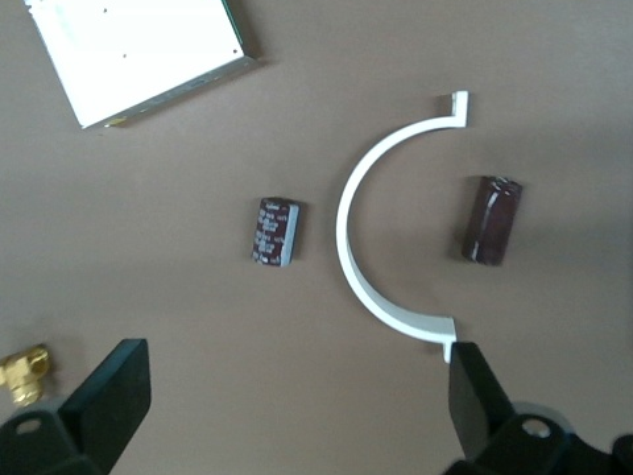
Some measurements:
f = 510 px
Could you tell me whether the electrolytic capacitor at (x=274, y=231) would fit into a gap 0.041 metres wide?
Yes.
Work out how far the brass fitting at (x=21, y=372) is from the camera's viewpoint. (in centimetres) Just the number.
41.0
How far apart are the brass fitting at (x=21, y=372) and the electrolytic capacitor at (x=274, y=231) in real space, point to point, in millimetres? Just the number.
244
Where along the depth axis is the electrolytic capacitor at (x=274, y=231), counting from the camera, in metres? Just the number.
0.373
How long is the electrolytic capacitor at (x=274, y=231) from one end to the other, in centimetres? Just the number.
4.9
